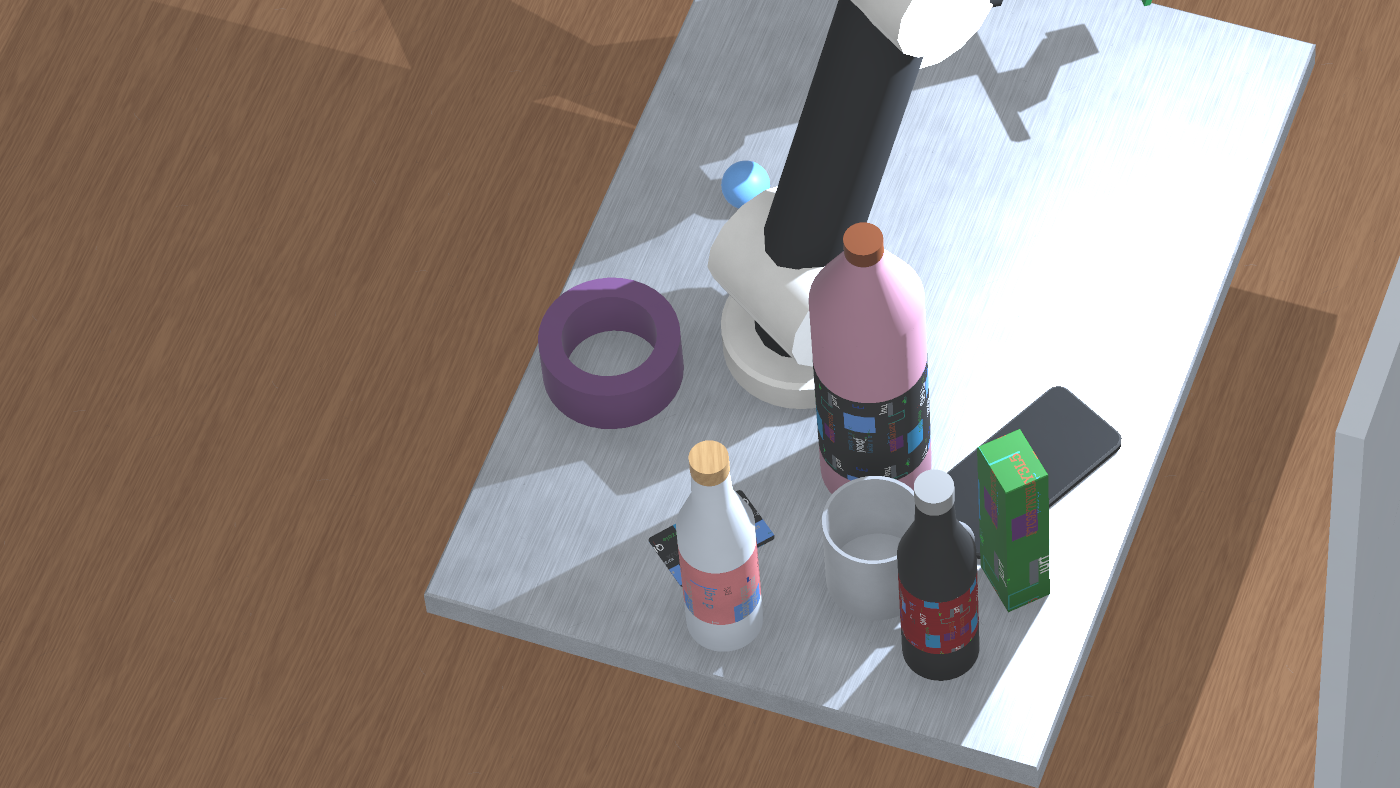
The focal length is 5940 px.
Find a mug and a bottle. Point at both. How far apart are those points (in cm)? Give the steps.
Mug: at (867, 544), depth ≈ 464.6 cm
Bottle: at (938, 584), depth ≈ 446.2 cm
Offset in the image plane ≈ 5.4 cm
Depth offset = 464.6 - 446.2 = 18.4 cm
Straight-line distance = sqrt(offset in the image plane^2 + depth offset^2) = sqrt(5.4^2 + 18.4^2) = 19.2 cm
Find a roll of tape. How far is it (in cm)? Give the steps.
Pixel: (603, 315)
Edge pixels: (602, 278), (619, 428)
Apparent size = sqrt((619 - 602)^2 + (428 - 278)^2) = 151 px
Physical size ≈ 12.4 cm
Distance from the camera = focal length * physical size / apparent size = 5940 * 12.4 / 151 = 487.8 cm
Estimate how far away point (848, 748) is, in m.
5.463
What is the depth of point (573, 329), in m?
4.748
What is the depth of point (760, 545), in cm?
465.5
